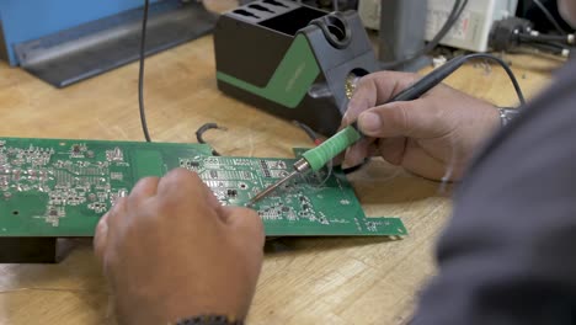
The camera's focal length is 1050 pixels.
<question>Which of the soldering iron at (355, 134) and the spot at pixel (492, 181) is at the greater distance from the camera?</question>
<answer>The soldering iron at (355, 134)</answer>
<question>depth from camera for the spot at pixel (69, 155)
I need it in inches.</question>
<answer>29.7 in</answer>
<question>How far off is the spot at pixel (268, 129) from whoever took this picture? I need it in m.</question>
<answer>0.869 m</answer>
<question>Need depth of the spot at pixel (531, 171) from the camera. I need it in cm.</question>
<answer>44.5 cm</answer>
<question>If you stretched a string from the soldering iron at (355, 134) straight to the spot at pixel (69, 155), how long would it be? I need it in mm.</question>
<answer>209 mm</answer>
